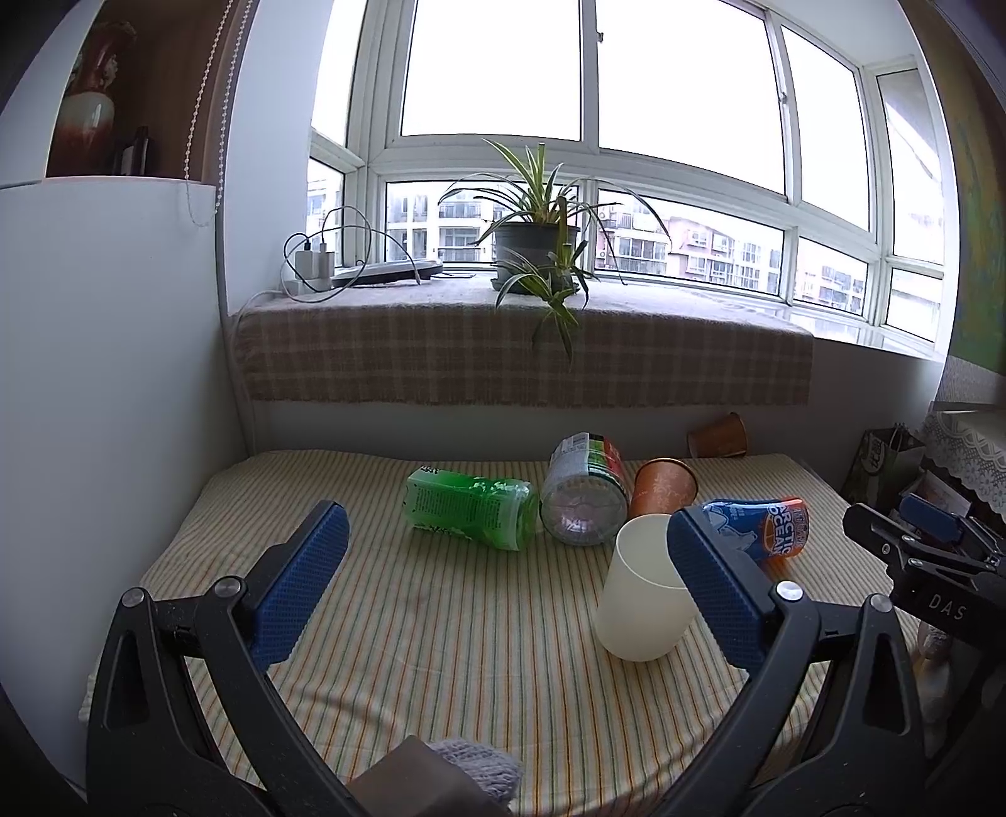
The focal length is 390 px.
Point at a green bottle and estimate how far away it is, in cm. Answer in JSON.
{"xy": [494, 511], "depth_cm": 31.6}
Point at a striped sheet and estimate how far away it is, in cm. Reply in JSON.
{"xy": [434, 636], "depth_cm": 24.7}
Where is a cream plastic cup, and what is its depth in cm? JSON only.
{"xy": [644, 614], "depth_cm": 20.3}
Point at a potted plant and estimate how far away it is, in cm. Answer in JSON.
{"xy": [529, 197], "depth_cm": 56.0}
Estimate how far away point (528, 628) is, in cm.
25.9
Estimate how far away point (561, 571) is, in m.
0.32
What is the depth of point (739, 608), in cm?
6.2
